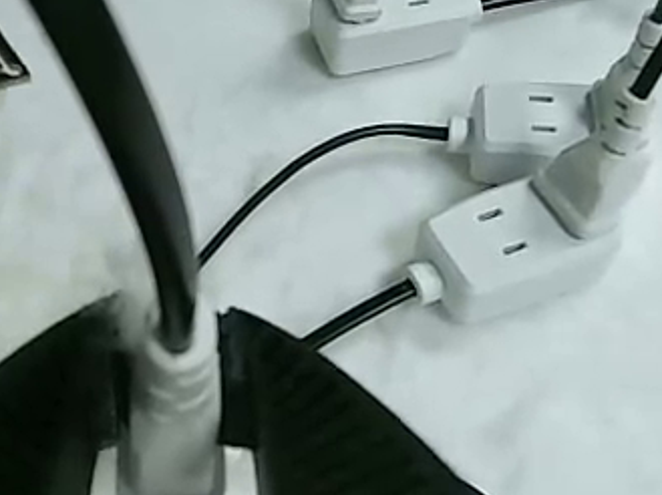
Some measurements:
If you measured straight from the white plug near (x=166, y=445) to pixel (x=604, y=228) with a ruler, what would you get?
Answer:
~16.2 cm
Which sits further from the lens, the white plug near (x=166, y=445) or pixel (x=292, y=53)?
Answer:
pixel (x=292, y=53)
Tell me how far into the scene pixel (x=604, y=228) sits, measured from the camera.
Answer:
~25.3 cm
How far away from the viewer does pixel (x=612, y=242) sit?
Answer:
~25.8 cm
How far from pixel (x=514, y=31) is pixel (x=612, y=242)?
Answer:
~10.1 cm
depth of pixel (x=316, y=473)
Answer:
~10.0 cm
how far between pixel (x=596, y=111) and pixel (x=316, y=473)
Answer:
~19.7 cm
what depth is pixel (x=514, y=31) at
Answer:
~32.6 cm
